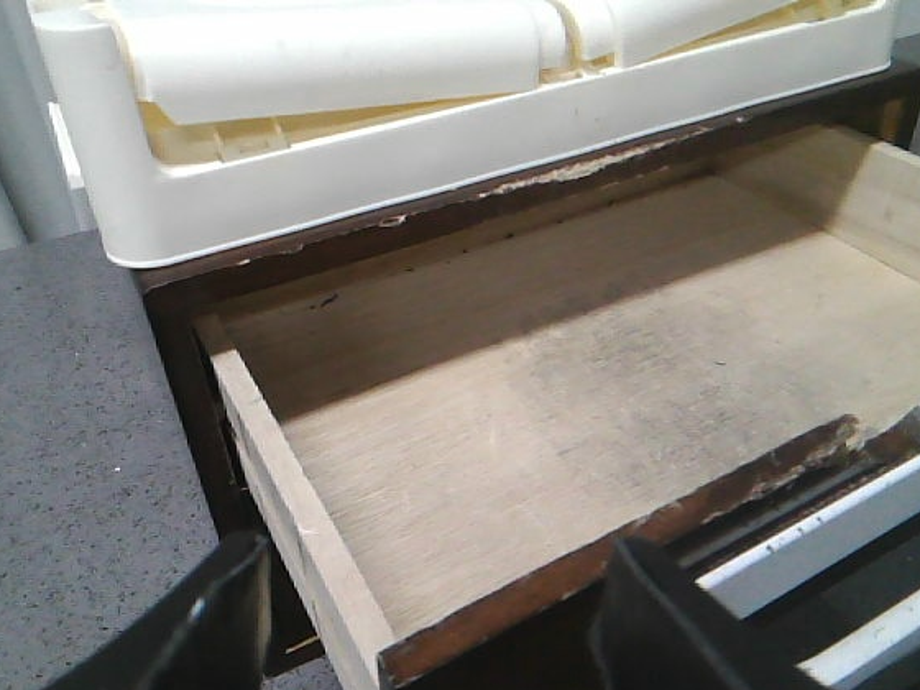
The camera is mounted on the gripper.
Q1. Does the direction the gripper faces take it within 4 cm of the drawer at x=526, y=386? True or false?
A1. false

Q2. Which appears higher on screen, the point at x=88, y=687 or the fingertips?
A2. the fingertips

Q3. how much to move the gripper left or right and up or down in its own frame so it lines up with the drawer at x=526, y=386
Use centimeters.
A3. right: 4.1 and down: 5.9

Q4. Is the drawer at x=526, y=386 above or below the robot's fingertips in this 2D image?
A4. above

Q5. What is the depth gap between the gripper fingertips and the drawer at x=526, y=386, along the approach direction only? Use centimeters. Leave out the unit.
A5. 22.2

